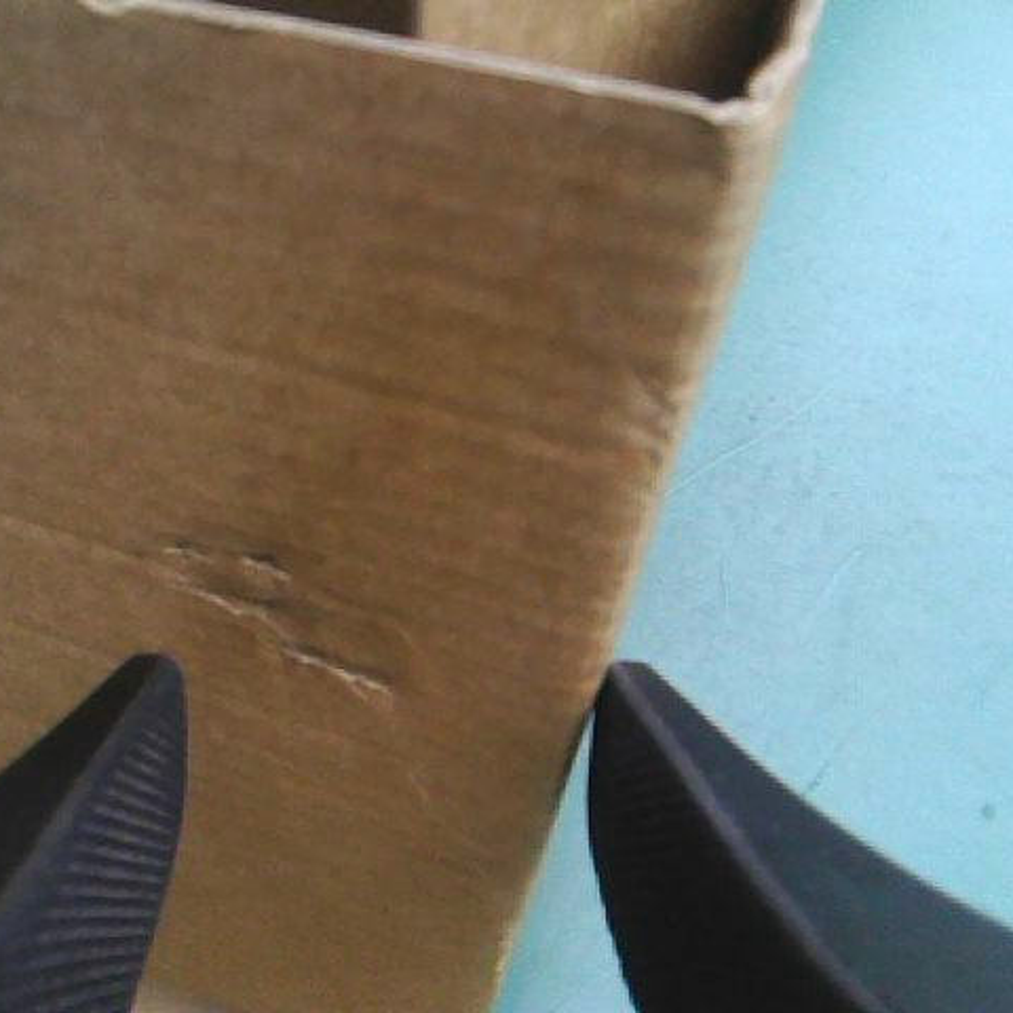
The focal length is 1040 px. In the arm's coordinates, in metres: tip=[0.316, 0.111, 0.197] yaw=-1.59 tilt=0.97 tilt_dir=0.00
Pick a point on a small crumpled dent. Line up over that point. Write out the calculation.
Small crumpled dent: pixel (260, 600)
Spot straight below the gripper: (387, 755)
Offset right in the picture ~ -0.015 m
Offset up in the picture ~ 0.014 m
Picture right, in the arm's axes = (cos(yaw), sin(yaw)) = (cos(-1.59), sin(-1.59)) = (-0.019, -1.000)
Picture up, in the arm's axes = (-sin(yaw), cos(yaw)) = (1.000, -0.019)
Move = offset right * picture right + offset up * picture up = -0.015 * (-0.019, -1.000) + 0.014 * (1.000, -0.019) = (0.014, 0.015) m
Target = tip + move = (0.316, 0.111) + (0.014, 0.015) = (0.330, 0.126) m
Distance to move = sqrt(0.014**2 + 0.015**2) = 0.021 m
Lined up before moving (within 0.02 m)? 0.021 >= 0.02, so no
